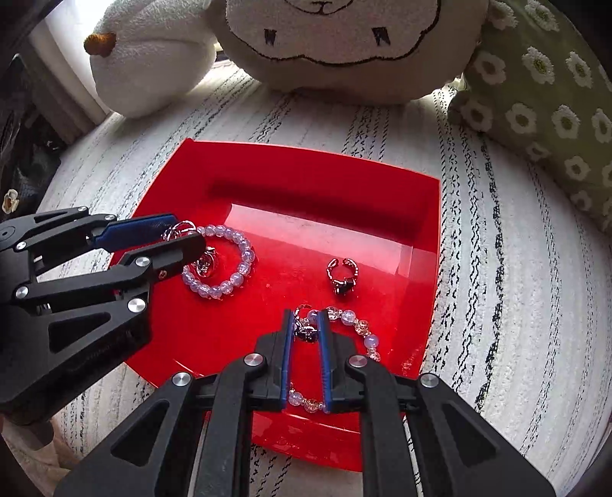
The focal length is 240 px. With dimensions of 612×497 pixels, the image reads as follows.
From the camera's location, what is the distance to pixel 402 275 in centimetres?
16.1

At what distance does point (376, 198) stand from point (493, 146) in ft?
0.725

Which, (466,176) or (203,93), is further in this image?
(203,93)

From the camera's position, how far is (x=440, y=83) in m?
0.191

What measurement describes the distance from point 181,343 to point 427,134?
0.322 metres

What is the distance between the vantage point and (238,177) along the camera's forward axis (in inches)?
7.52

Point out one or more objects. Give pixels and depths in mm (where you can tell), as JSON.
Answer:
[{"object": "small dark ring", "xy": [306, 332]}, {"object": "lavender bead bracelet", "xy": [240, 242]}, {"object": "red tray", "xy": [306, 164], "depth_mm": 159}]

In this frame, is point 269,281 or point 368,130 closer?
point 269,281

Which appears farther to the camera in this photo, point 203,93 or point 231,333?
point 203,93

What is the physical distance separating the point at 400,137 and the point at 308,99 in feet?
0.429

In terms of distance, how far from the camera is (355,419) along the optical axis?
0.412 feet

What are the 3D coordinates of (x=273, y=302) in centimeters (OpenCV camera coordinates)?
(-2.2, 3.4, 16.4)

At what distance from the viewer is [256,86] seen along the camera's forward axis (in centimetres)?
29.2

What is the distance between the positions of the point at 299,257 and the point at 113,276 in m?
0.126

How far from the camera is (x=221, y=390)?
6.1 centimetres

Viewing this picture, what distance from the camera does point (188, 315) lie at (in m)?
0.165

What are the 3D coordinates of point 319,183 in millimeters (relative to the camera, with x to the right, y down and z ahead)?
(12, -53, 169)

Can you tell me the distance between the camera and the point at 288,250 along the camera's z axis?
178 millimetres
